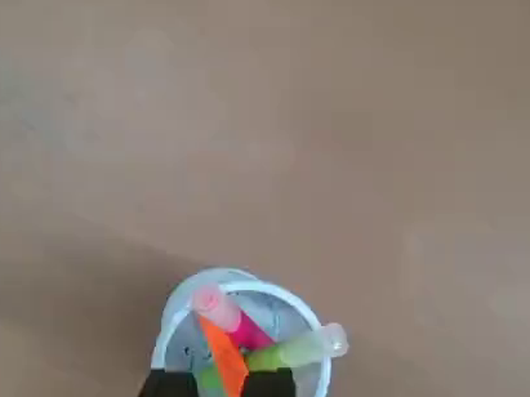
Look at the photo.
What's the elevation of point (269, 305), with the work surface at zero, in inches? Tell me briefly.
Relative to the work surface, the height of point (269, 305) is 3.4 inches.
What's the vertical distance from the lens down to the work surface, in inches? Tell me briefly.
The lens's height over the work surface is 13.0 inches.
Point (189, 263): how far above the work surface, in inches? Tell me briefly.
Point (189, 263) is 0.0 inches above the work surface.
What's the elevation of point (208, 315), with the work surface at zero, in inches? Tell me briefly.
Point (208, 315) is 3.6 inches above the work surface.
